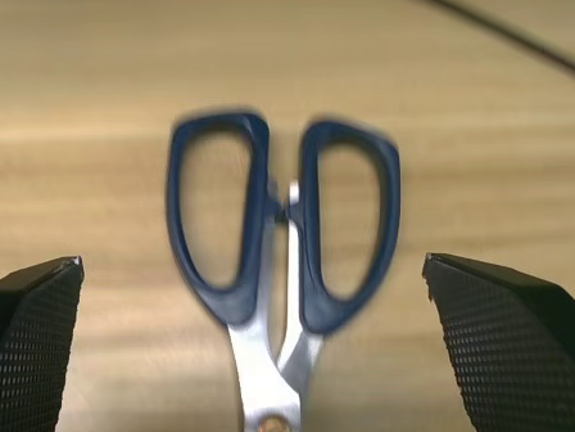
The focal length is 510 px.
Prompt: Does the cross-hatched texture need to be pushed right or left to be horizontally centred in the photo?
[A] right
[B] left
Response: B

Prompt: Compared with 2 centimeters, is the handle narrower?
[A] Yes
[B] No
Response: B

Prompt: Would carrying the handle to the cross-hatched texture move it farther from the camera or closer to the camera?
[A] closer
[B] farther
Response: A

